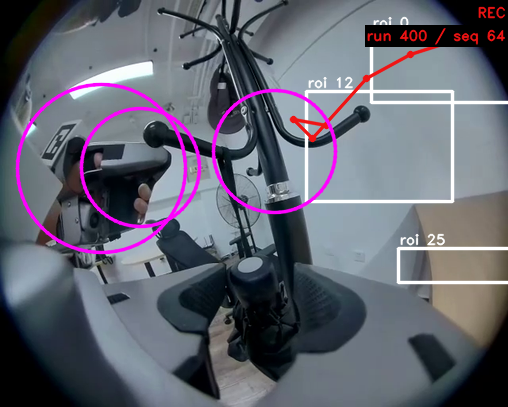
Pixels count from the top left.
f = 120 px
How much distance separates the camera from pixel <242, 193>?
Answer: 1.76 m
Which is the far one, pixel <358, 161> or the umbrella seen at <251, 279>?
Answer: Pixel <358, 161>
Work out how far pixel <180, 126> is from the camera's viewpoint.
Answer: 2.08 m
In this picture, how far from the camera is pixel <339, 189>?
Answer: 0.78 m
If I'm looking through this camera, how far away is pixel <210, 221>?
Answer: 2.32 m
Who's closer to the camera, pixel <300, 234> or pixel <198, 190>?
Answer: Pixel <300, 234>
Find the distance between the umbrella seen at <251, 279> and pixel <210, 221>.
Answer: 2.43 m
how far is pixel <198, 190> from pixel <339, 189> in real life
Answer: 2.28 m
